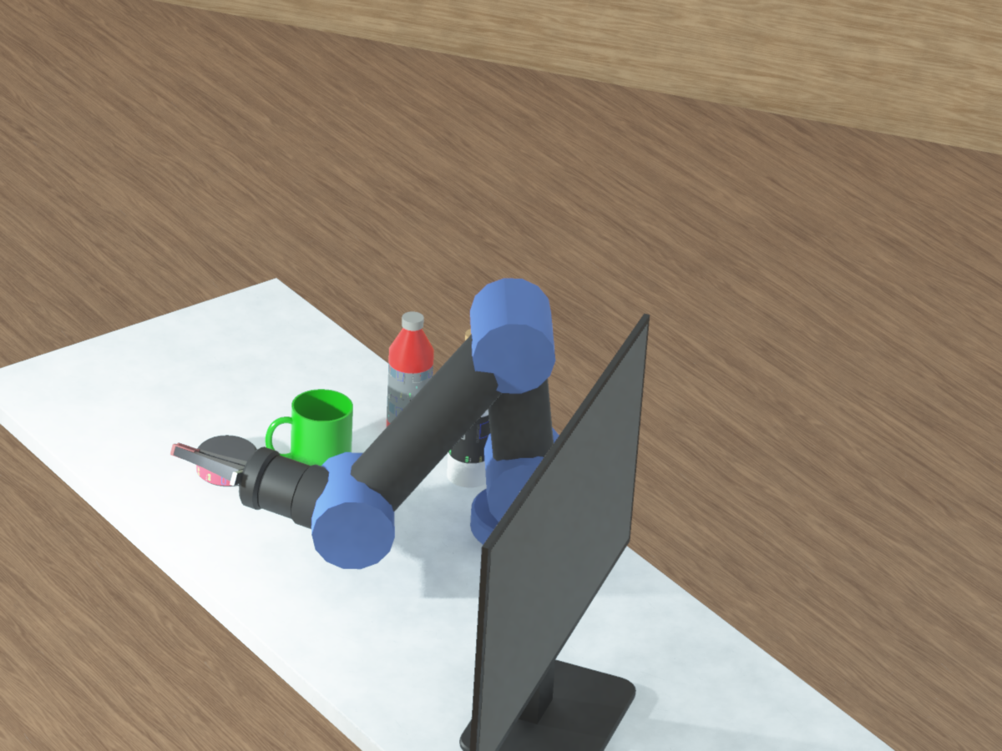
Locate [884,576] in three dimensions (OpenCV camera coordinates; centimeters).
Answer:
(65.8, 34.5, 566.6)

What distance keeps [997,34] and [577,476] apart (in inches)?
124.42

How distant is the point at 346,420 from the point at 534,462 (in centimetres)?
30.0

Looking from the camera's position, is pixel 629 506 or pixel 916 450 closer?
pixel 629 506

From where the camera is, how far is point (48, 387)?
15.495ft

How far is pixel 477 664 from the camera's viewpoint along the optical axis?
3761 mm

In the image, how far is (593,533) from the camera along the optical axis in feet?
13.47

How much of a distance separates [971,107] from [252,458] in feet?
9.94

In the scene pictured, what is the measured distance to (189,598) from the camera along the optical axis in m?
5.51

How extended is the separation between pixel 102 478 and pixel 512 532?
96.5cm

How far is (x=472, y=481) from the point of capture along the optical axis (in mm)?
4556

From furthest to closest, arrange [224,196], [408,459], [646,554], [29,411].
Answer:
[224,196], [646,554], [29,411], [408,459]

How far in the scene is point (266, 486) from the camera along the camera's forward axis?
14.154ft

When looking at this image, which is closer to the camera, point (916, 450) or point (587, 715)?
point (587, 715)

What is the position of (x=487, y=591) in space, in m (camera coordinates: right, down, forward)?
(-0.015, 0.243, 3.710)

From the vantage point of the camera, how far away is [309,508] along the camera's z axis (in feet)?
14.09

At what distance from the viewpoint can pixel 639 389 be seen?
415.6 centimetres
